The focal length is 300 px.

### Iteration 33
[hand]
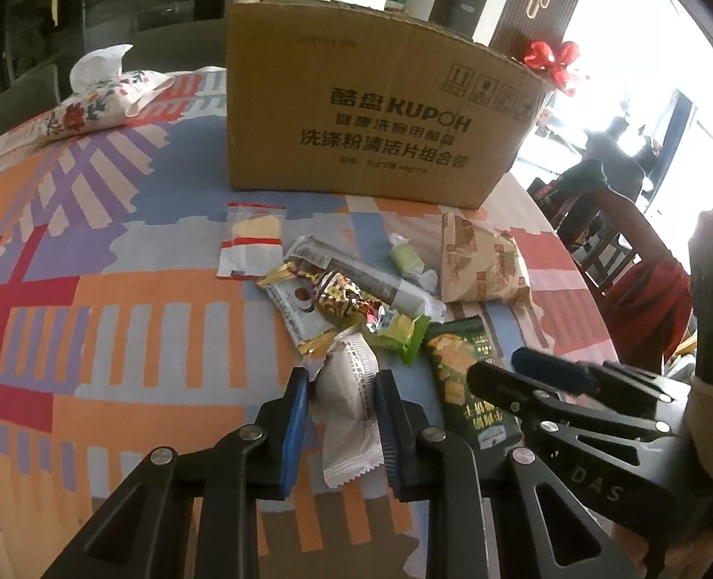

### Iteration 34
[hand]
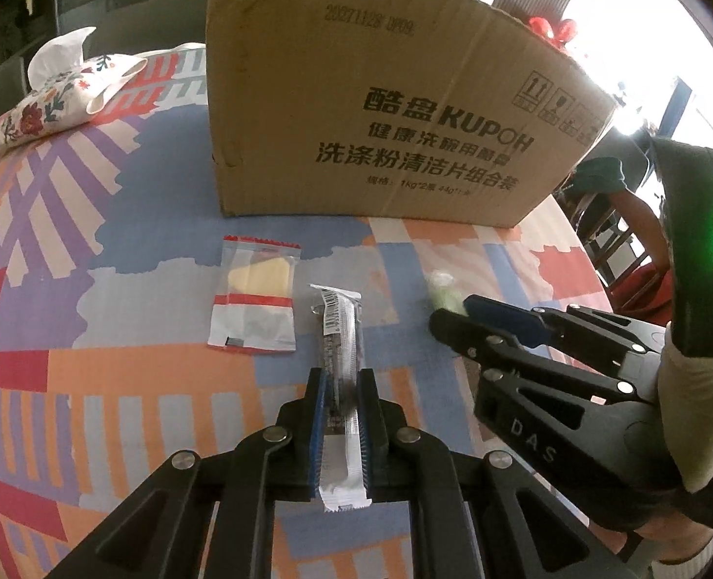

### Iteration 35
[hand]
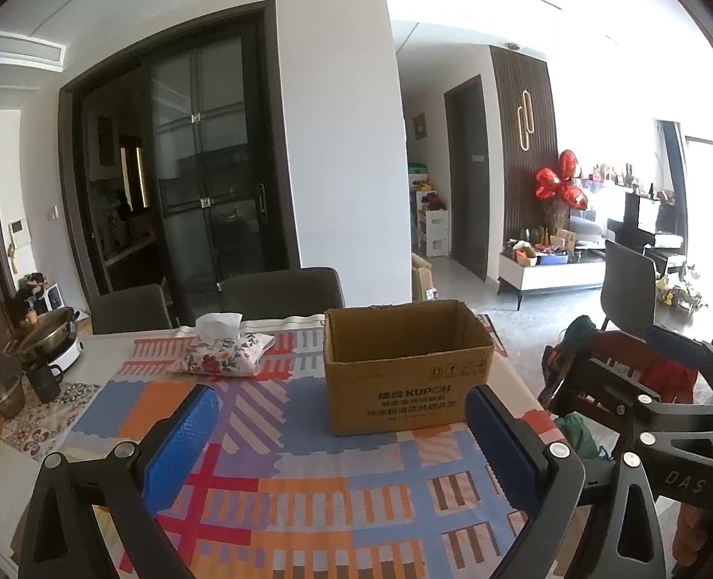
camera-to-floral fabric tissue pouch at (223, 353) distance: 0.56 metres
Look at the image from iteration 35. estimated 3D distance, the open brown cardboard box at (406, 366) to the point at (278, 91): 1.43 metres
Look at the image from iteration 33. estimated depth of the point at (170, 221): 0.19 metres
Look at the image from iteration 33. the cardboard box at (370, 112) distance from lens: 0.17 metres
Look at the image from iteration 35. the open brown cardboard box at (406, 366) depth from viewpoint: 0.37 metres
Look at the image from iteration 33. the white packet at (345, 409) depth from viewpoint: 0.11 metres
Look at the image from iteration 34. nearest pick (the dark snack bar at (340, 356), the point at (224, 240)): the dark snack bar at (340, 356)
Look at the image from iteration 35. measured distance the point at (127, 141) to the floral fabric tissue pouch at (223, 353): 3.65 metres
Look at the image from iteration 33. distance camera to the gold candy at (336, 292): 0.16 metres
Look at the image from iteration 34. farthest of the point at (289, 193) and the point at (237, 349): the point at (289, 193)
